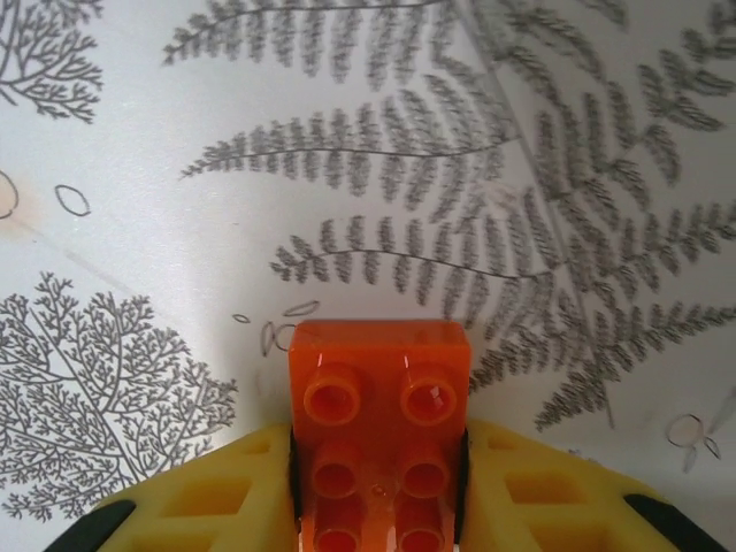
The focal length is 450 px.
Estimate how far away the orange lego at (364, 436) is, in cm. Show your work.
Physical span ≈ 3.1 cm
Edge pixels: (294, 436), (462, 436)
Span in pixels = 462 - 294 = 168 px
Distance from the camera = focal length × physical span / span in pixels = 450 × 3.1 / 168 = 8.3 cm
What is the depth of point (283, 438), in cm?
8.3
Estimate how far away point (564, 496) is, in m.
0.07
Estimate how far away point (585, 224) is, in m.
0.08
